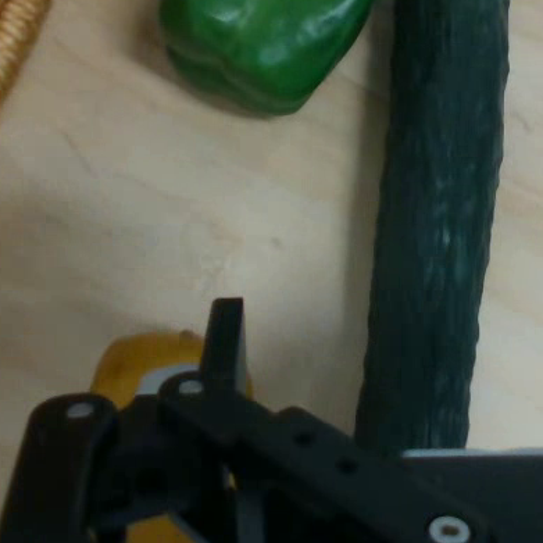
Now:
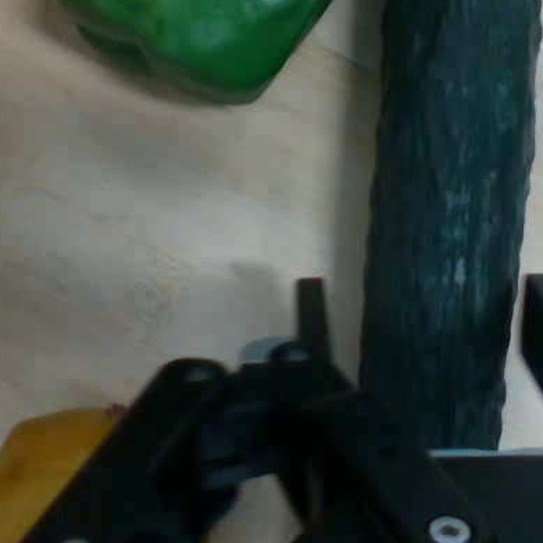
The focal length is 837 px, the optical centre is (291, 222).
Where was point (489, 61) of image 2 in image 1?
[470, 86]
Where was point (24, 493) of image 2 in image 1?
[127, 379]
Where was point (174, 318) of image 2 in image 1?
[227, 277]
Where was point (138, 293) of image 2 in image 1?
[200, 257]
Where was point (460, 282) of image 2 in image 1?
[446, 244]
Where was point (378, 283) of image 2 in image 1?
[385, 247]
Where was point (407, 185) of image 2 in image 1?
[409, 174]
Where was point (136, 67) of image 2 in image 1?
[208, 85]
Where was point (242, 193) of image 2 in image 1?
[281, 185]
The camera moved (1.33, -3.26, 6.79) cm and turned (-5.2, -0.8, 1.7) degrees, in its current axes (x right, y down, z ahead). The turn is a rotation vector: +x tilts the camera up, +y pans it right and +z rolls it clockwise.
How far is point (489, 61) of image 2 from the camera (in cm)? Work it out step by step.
Same point in image 1: (470, 86)
Lens distortion: small
With the camera's turn undone = (470, 86) rotated by (5.2, 0.8, -1.7) degrees = (481, 0)
Shift in y = 0 - 61 = -61 px
Pixels from centre = 0 - 222 = -222 px
Depth = (focal length × move down - pixels from centre × move ahead) / shift = (837 × (-3.26) - (-222) × 6.79) / (-61) = (-2728.62 - (-1507.38)) / (-61) = -1221.24 / (-61) = 20.0 cm
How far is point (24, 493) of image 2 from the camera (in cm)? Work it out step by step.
Same point in image 1: (127, 379)
Lens distortion: small
With the camera's turn undone = (127, 379) rotated by (5.2, 0.8, -1.7) degrees = (145, 306)
Shift in y = 306 - 493 = -187 px
Pixels from centre = 306 - 222 = 84 px
Depth = (focal length × move down - pixels from centre × move ahead) / shift = (837 × (-3.26) - 84 × 6.79) / (-187) = (-2728.62 - 570.36) / (-187) = -3298.98 / (-187) = 17.6 cm
